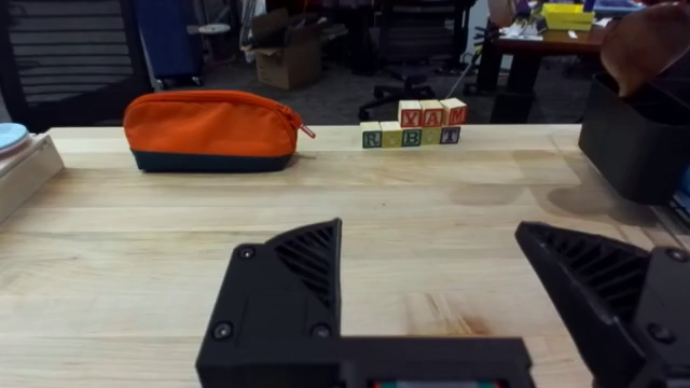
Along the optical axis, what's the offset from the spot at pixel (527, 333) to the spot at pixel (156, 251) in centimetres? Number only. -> 8.5
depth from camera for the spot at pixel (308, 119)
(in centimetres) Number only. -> 272.4
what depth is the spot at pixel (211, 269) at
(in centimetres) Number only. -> 40.0
